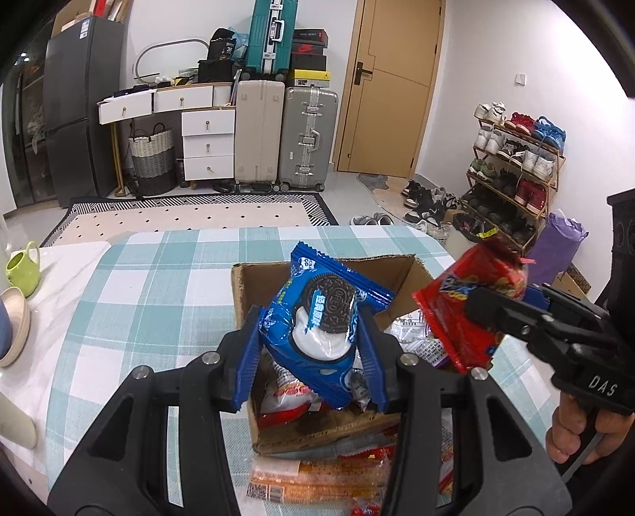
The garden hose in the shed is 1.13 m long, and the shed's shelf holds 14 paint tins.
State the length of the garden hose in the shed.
1.13 m
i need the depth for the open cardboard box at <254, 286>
28 centimeters.
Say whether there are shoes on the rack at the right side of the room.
Yes, there are.
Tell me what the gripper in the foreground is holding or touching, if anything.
A blue Oreo packet.
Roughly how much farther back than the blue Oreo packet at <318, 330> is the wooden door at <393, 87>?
228 centimeters.
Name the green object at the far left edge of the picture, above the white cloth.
It is a green cup with a handle.
